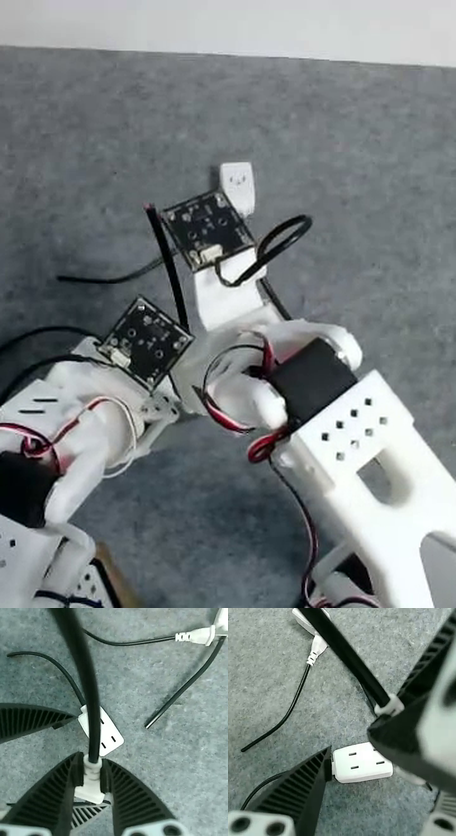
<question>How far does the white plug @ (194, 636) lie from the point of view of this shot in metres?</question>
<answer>I'd say 0.232 m.</answer>
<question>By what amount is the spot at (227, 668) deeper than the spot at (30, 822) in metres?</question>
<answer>By about 0.164 m.</answer>
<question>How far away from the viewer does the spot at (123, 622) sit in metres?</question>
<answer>It's 0.250 m away.</answer>
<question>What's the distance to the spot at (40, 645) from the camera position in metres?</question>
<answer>The camera is 0.251 m from the spot at (40, 645).</answer>
